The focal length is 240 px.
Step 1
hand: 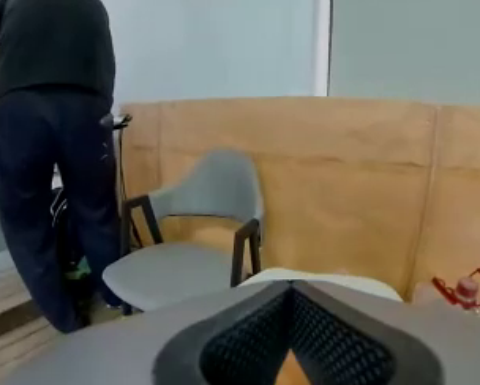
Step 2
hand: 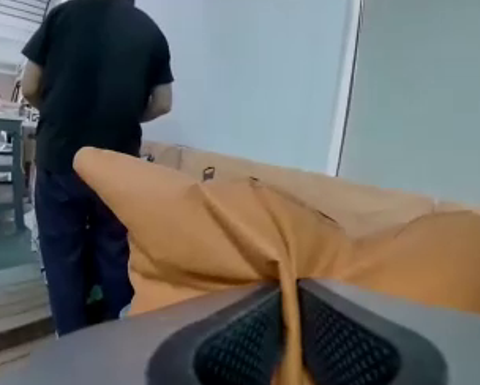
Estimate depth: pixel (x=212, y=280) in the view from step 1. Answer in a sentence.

Looking through the camera, pixel (x=212, y=280) in the view from step 1 is about 712 mm away.

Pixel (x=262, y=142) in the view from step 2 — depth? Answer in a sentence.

Seen from the camera, pixel (x=262, y=142) in the view from step 2 lies at a depth of 1058 mm.

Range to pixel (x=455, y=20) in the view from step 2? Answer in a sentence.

The camera depth at pixel (x=455, y=20) in the view from step 2 is 600 mm.

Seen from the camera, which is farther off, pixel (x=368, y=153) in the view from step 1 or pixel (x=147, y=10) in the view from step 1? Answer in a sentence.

As for pixel (x=368, y=153) in the view from step 1 and pixel (x=147, y=10) in the view from step 1, the farther away is pixel (x=147, y=10) in the view from step 1.

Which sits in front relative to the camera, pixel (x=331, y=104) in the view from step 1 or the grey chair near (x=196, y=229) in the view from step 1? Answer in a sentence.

Of pixel (x=331, y=104) in the view from step 1 and the grey chair near (x=196, y=229) in the view from step 1, the one in front from the camera's view is pixel (x=331, y=104) in the view from step 1.

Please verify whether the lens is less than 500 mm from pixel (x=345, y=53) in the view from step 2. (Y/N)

N

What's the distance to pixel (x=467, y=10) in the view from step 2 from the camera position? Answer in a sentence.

Relative to the camera, pixel (x=467, y=10) in the view from step 2 sits at a depth of 552 mm.

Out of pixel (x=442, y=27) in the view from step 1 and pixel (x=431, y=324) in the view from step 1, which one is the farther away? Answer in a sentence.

Given pixel (x=442, y=27) in the view from step 1 and pixel (x=431, y=324) in the view from step 1, the farther one from the lens is pixel (x=442, y=27) in the view from step 1.

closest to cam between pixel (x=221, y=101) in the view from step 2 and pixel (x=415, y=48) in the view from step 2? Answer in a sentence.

Of pixel (x=415, y=48) in the view from step 2 and pixel (x=221, y=101) in the view from step 2, the one nearer the lens is pixel (x=415, y=48) in the view from step 2.

